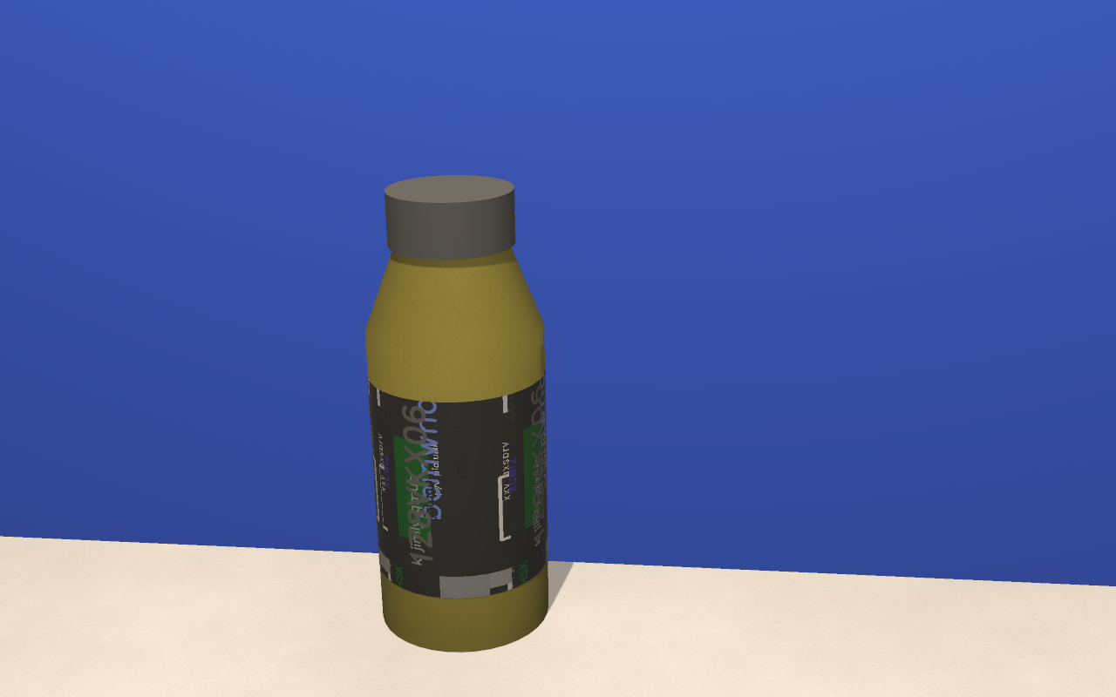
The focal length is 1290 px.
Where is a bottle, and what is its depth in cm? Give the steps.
Position in the image: (458, 420)
Opposite edges: (450, 175), (463, 651)
Size in the image = √((463 − 450)² + (651 − 175)²) = 476 px
True size ≈ 11.5 cm
Distance = focal length × true size / size in the image = 1290 × 11.5 / 476 = 31.2 cm
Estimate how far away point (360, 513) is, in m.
0.656
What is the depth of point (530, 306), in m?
0.303
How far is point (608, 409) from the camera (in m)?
0.622
